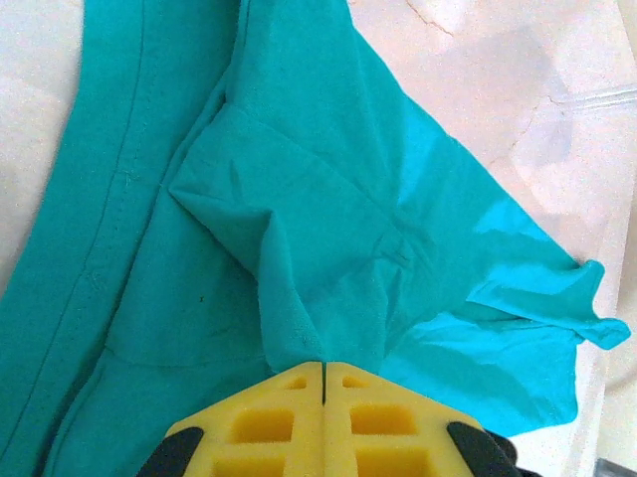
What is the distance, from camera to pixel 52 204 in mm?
112

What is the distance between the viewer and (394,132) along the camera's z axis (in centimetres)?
18.9

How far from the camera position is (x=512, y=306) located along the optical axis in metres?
0.31

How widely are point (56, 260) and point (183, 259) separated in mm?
38

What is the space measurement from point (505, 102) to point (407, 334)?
8.32 inches

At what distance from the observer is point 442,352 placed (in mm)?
256

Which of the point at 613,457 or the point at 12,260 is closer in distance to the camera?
the point at 12,260

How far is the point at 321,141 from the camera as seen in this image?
0.524ft

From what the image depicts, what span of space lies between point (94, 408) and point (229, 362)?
46 millimetres

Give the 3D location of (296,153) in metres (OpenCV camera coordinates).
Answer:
(-0.009, -0.033, 0.152)

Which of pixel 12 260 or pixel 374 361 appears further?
pixel 374 361

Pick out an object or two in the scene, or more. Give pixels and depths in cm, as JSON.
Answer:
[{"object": "teal-green cotton t-shirt", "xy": [328, 220], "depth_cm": 16.7}]

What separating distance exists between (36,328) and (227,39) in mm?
115

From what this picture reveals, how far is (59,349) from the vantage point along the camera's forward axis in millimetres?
113

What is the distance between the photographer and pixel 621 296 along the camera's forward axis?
0.69 meters

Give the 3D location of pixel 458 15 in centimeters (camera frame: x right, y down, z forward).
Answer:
(9.3, -14.8, 25.8)

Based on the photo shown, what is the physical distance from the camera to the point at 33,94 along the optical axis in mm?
109

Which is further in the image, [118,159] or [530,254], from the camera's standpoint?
[530,254]
